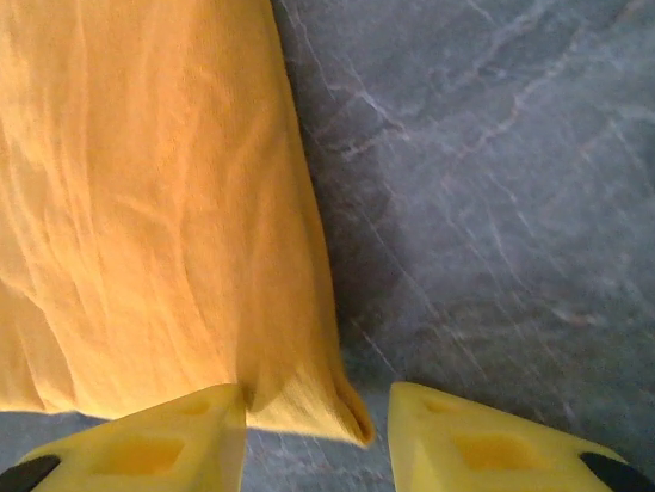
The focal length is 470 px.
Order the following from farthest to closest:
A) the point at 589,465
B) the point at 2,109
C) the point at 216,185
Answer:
the point at 2,109, the point at 216,185, the point at 589,465

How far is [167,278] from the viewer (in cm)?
12.6

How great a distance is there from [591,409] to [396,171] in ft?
0.164

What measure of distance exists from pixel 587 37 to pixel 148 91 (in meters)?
0.100

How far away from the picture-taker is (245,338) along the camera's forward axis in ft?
0.360

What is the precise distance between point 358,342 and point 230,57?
0.067m

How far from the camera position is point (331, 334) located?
0.099 meters

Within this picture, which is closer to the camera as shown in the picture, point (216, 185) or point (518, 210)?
point (518, 210)

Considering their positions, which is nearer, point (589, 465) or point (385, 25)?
point (589, 465)

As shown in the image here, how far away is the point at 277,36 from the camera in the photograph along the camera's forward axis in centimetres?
9.9

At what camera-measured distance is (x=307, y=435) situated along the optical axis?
11.3cm

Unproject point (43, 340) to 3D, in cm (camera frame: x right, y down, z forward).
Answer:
(-11.4, 3.8, 18.4)

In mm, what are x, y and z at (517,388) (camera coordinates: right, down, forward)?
(32, 24, 80)

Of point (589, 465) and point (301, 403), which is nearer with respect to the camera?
point (589, 465)

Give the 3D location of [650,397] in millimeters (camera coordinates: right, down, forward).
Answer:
(46, 21, 68)

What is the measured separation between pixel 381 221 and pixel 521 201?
27mm

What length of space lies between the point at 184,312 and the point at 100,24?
85 mm

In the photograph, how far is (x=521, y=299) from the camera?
0.077m

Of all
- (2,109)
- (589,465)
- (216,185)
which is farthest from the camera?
(2,109)

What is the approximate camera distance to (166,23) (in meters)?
0.109

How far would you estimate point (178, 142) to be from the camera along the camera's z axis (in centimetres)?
11.3

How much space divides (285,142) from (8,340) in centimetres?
18.4

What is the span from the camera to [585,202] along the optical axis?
69 mm
